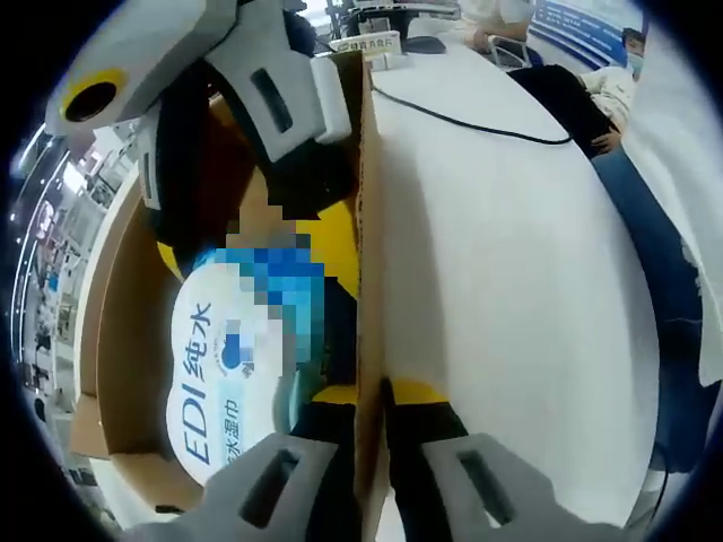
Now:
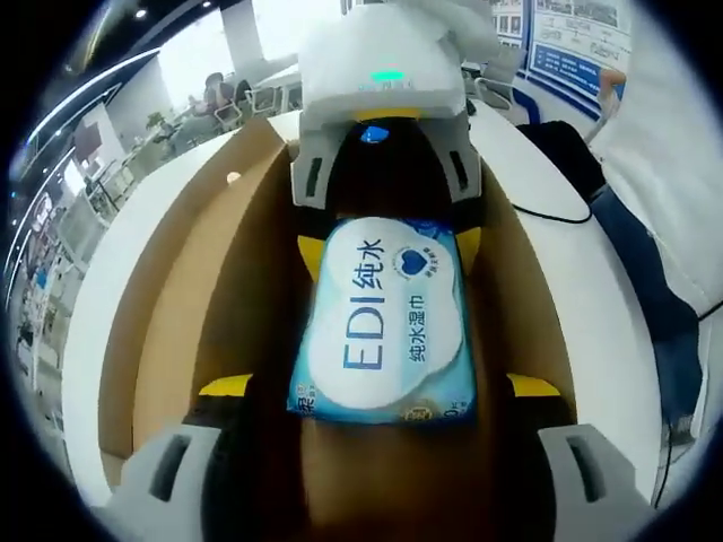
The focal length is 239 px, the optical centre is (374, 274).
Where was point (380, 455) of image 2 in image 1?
hidden
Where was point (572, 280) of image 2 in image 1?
[531, 204]
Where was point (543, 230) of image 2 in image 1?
[497, 149]
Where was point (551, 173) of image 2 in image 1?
[523, 100]
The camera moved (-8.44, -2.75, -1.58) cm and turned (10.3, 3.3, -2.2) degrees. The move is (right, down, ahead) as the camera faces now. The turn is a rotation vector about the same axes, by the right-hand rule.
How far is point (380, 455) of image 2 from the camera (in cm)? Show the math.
Match in image 1: hidden, so can't triangulate
Depth by eye ≈ 12.2 cm
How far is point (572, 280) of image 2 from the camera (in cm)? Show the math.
Match in image 1: (531, 204)
Lens distortion: too large to triangulate
Depth by eye ≈ 17.9 cm
